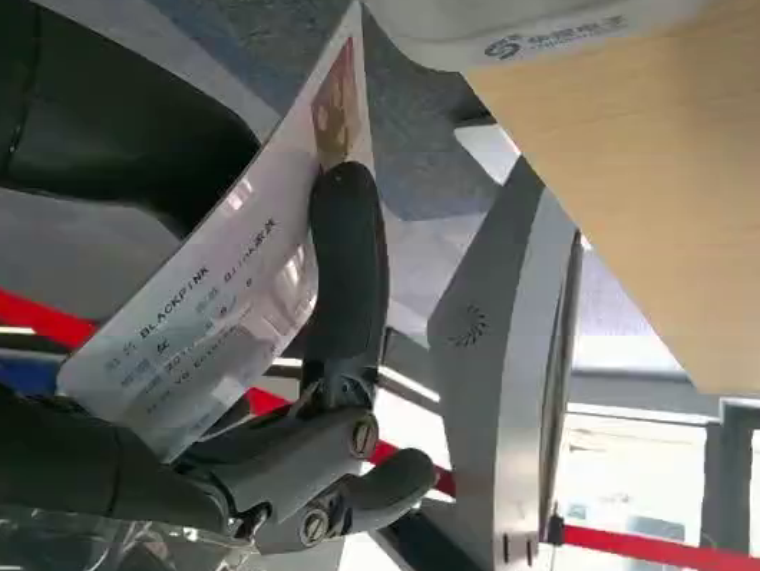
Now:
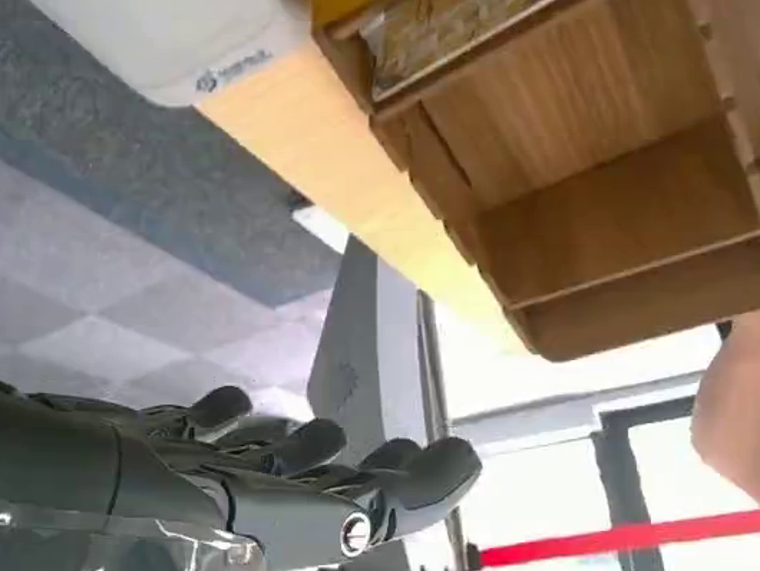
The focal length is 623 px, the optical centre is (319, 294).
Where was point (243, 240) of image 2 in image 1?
[394, 146]
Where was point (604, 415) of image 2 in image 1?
[730, 409]
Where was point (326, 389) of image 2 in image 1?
[447, 325]
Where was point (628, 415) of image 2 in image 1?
[757, 416]
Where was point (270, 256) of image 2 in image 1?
[418, 168]
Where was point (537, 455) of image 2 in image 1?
[640, 429]
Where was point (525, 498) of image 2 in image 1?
[615, 467]
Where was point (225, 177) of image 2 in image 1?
[393, 76]
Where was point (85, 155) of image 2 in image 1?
[251, 26]
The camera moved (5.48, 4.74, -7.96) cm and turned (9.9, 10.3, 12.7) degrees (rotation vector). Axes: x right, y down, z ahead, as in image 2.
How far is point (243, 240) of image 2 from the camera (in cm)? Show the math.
Same point in image 1: (394, 146)
Lens distortion: small
With the camera's turn undone = (394, 146) rotated by (-9.9, -10.3, -12.7) degrees = (260, 256)
Parallax in x = 260 − 243 = 17 px
Pixels from centre = 260 − 319 = -59 px
Depth = (focal length × move right − pixels from centre × move ahead) ÷ parallax = (623 × 5.48 − (-59) × (-7.96)) ÷ 17 = (3414.04 − 469.64) ÷ 17 = 2944.4 ÷ 17 = 173.2 cm
